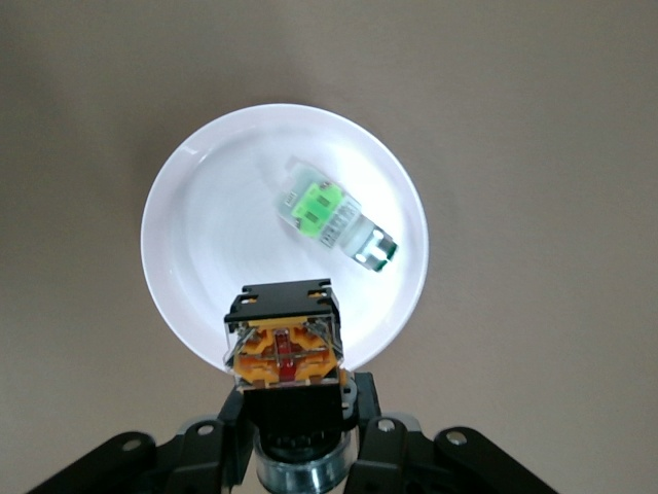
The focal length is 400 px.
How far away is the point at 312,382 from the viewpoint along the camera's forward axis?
0.122m

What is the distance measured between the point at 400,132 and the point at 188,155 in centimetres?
13.5

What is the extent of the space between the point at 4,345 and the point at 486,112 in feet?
1.213

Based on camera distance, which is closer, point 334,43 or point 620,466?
point 334,43

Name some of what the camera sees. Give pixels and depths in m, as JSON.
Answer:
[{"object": "orange switch", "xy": [285, 344], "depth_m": 0.121}]

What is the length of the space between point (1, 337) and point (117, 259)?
104 millimetres

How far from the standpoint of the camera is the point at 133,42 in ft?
0.798

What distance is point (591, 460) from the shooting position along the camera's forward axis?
1.026 ft

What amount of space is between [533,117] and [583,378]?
19.6cm

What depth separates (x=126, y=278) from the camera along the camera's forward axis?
0.273 meters

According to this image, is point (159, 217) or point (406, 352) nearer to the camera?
point (159, 217)

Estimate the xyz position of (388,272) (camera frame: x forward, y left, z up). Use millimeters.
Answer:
(269, -38, -16)

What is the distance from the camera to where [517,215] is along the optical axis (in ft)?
0.890

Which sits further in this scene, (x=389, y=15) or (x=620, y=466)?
(x=620, y=466)

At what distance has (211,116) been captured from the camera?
25.3cm

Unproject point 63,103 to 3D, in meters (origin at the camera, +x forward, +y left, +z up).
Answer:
(0.249, 0.170, 0.092)

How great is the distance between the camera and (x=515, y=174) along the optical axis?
26.6cm

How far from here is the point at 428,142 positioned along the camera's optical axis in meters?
0.260
